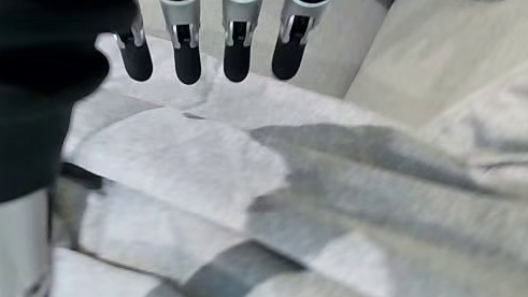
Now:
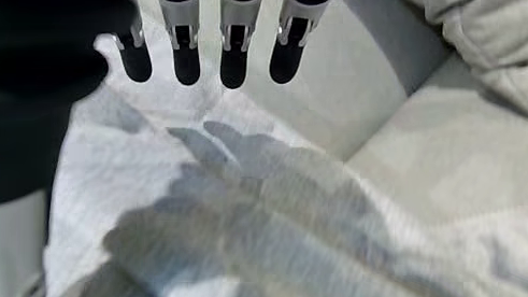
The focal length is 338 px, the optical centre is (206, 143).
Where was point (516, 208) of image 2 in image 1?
[488, 84]
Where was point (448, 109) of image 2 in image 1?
[422, 10]
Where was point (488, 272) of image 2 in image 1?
[472, 146]
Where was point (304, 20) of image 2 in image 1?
on the gripper
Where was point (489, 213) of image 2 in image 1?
[468, 96]
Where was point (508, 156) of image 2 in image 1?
[477, 39]
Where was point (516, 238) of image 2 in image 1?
[491, 110]
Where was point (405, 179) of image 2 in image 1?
[398, 88]
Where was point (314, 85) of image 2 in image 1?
hidden
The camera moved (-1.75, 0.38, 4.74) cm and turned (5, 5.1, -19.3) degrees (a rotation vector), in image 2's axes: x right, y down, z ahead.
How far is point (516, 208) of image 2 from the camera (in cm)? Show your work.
Match in image 1: (488, 84)
Lens distortion: small
Without the rotation = (488, 84) rotated by (-5, -5.1, 19.3) degrees = (440, 201)
Shift in x = 440 - 516 = -76 px
Pixels from centre = 440 - 206 = 234 px
Depth = (focal length * move right - pixels from centre * move ahead) / shift = (338 * (-1.75) - 234 * 4.74) / (-76) = (-591.5 - 1109.16) / (-76) = -1700.66 / (-76) = 22.4 cm
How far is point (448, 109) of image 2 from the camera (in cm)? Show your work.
Match in image 1: (422, 10)
Lens distortion: small
Without the rotation = (422, 10) rotated by (-5, -5.1, 19.3) degrees = (403, 116)
Shift in x = 403 - 448 = -45 px
Pixels from centre = 403 - 206 = 197 px
Depth = (focal length * move right - pixels from centre * move ahead) / shift = (338 * (-1.75) - 197 * 4.74) / (-45) = (-591.5 - 933.78) / (-45) = -1525.28 / (-45) = 33.9 cm
